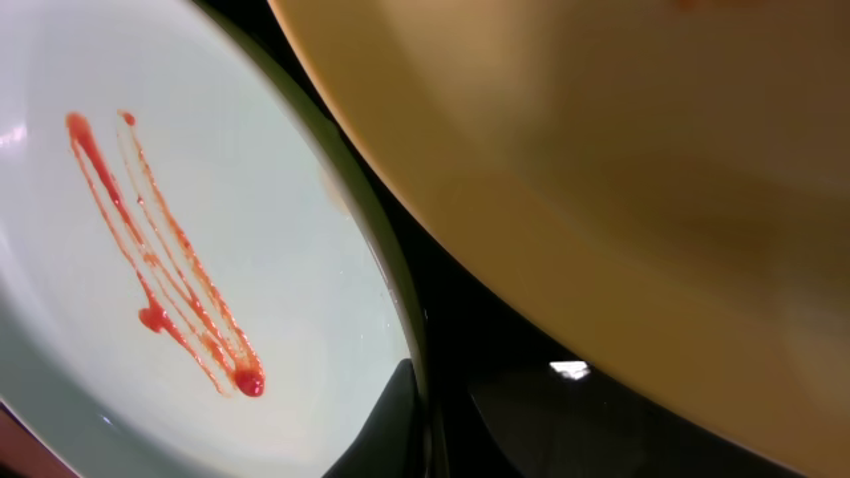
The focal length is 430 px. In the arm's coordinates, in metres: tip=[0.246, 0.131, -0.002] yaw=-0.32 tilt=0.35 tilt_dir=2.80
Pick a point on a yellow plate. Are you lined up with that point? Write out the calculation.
Yellow plate: at (638, 173)
Where the gripper would land: (432, 371)
Gap right in the picture ≈ 0.034 m
Gap up in the picture ≈ 0.052 m
Picture right, in the arm's axes = (cos(yaw), sin(yaw)) = (cos(-0.32), sin(-0.32)) = (0.949, -0.315)
Picture up, in the arm's axes = (-sin(yaw), cos(yaw)) = (0.315, 0.949)
Move = gap right · picture right + gap up · picture up = 0.034 · (0.949, -0.315) + 0.052 · (0.315, 0.949) = (0.049, 0.039) m
Goal = tip + move = (0.246, 0.131) + (0.049, 0.039) = (0.295, 0.170) m
Distance to move = √(0.049² + 0.039²) = 0.063 m
Lined up (within 0.02 m)? 0.063 ≥ 0.02, so no
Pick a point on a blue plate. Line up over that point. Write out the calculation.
Blue plate: at (266, 198)
Where the gripper would land: (432, 371)
Gap right in the picture ≈ -0.043 m
Gap up in the picture ≈ 0.037 m
Picture right, in the arm's axes = (cos(yaw), sin(yaw)) = (cos(-0.32), sin(-0.32)) = (0.949, -0.315)
Picture up, in the arm's axes = (-sin(yaw), cos(yaw)) = (0.315, 0.949)
Move = gap right · picture right + gap up · picture up = -0.043 · (0.949, -0.315) + 0.037 · (0.315, 0.949) = (-0.029, 0.049) m
Goal = tip + move = (0.246, 0.131) + (-0.029, 0.049) = (0.217, 0.180) m
Distance to move = √((-0.029)² + 0.049²) = 0.057 m
Lined up before moving (within 0.02 m)? 0.057 ≥ 0.02, so no
